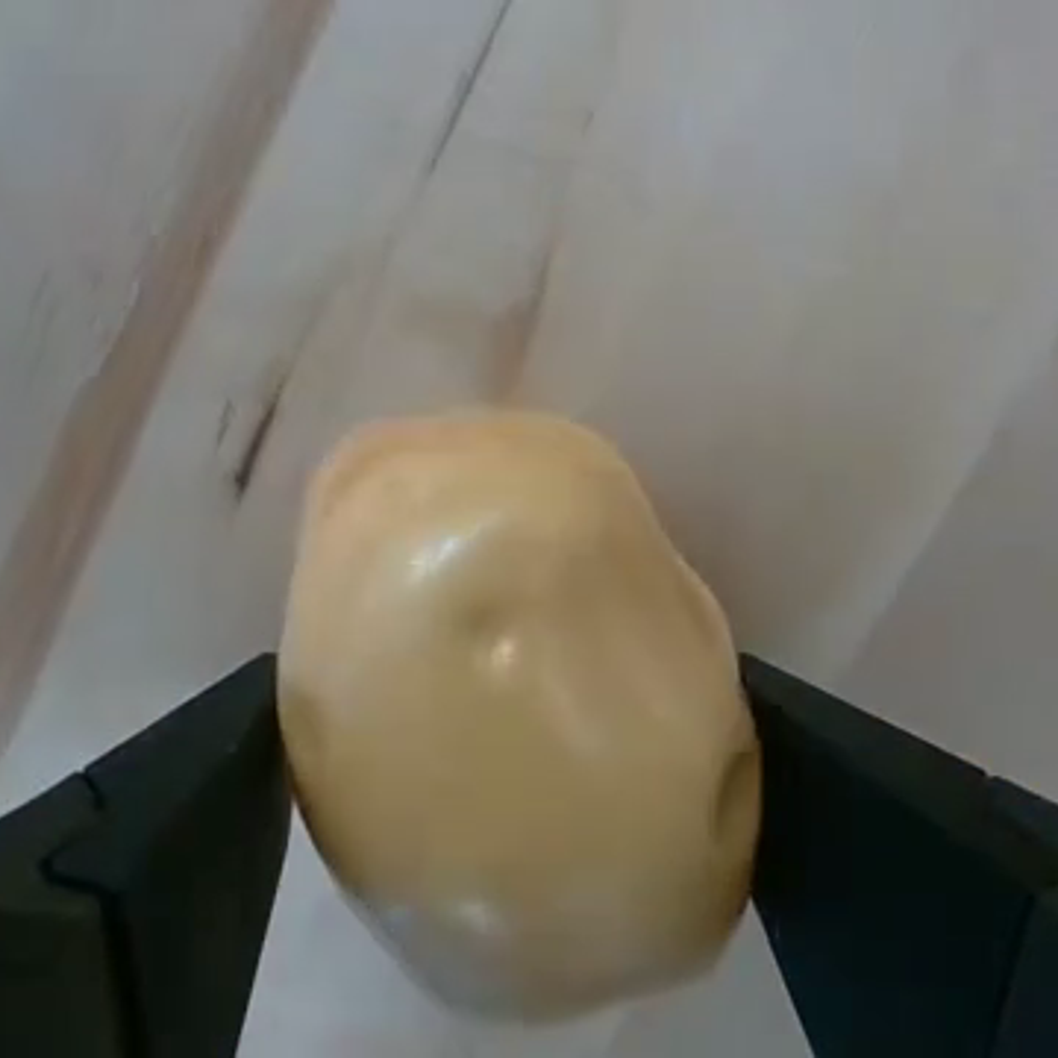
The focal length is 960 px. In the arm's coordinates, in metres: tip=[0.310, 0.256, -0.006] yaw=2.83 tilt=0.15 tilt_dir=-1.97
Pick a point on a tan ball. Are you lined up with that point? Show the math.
Tan ball: at (518, 724)
Where the gripper would land: (524, 702)
Error right in the image: about -0.003 m
Error up in the image: about 0.009 m (as if seen from straight overhead; perspective puts the point's pixel below the landing spot)
Image right, in the arm's axes = (cos(yaw), sin(yaw)) = (cos(2.83), sin(2.83)) = (-0.952, 0.307)
Image up, in the arm's axes = (-sin(yaw), cos(yaw)) = (-0.307, -0.952)
Move = error right * image right + error up * image up = -0.003 * (-0.952, 0.307) + 0.009 * (-0.307, -0.952) = (0.000, -0.009) m
Goal = tip + move = (0.310, 0.256) + (0.000, -0.009) = (0.310, 0.247) m
Distance to move = sqrt(0.000^2 + (-0.009)^2) = 0.009 m
Lined up (within 0.02 m)? 0.009 < 0.02, so yes
